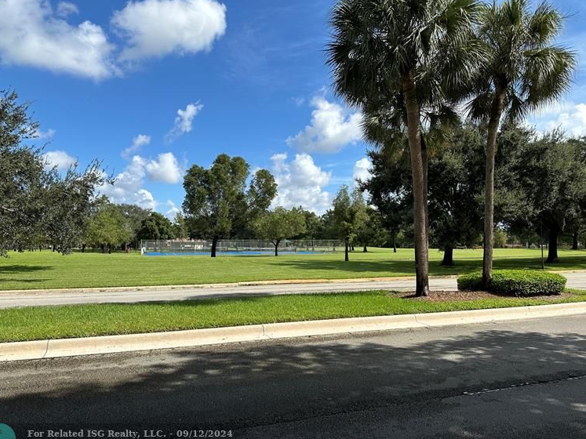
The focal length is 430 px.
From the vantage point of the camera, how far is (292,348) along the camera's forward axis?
6407 mm

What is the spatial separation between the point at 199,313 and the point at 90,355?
8.22 feet

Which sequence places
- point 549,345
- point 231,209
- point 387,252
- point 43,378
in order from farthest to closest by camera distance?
point 387,252, point 231,209, point 549,345, point 43,378

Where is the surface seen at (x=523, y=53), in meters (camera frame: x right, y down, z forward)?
(5.99, -4.31, 11.05)

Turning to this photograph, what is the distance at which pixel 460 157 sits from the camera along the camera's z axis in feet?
84.6

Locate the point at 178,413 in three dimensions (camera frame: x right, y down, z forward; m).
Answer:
(-1.08, 1.83, 4.06)

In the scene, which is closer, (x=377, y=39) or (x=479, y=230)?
(x=377, y=39)

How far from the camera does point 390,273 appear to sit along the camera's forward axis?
2180cm

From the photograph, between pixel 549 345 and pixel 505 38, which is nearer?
pixel 549 345

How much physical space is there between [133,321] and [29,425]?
3611mm

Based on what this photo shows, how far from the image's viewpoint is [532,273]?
443 inches

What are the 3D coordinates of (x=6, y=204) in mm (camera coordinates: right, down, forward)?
(-11414, -576, 17216)

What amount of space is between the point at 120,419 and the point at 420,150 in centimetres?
905

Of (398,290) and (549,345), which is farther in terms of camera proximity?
(398,290)

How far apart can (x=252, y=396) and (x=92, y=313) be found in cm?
512

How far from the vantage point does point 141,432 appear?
3.69 metres

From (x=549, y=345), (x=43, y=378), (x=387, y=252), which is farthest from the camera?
(x=387, y=252)

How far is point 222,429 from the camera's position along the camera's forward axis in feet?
12.3

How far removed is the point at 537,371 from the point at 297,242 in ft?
217

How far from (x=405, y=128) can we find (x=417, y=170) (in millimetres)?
3153

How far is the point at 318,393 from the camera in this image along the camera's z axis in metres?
4.58

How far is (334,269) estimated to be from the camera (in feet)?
82.7

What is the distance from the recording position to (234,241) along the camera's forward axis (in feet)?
218
